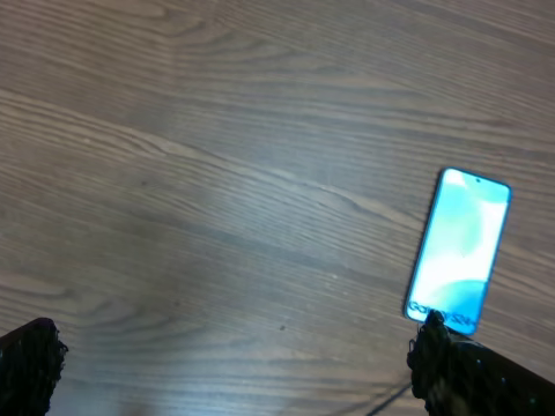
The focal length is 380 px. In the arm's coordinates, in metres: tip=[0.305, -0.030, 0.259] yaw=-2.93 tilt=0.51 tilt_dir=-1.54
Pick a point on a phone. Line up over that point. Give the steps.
Phone: pixel (454, 264)
Spot straight below the gripper: (215, 255)
Error right in the picture ≈ 0.239 m
Error up in the picture ≈ -0.008 m
Picture right, in the arm's axes = (cos(yaw), sin(yaw)) = (cos(-2.93), sin(-2.93)) = (-0.978, -0.210)
Picture up, in the arm's axes = (-sin(yaw), cos(yaw)) = (0.210, -0.978)
Move = error right · picture right + error up · picture up = 0.239 · (-0.978, -0.210) + (-0.008) · (0.210, -0.978) = (-0.235, -0.042) m
Goal = tip + move = (0.305, -0.030) + (-0.235, -0.042) = (0.070, -0.072) m
Length of the move = √((-0.235)² + (-0.042)²) = 0.239 m
Lined up already (within 0.02 m)? 0.239 ≥ 0.02, so no
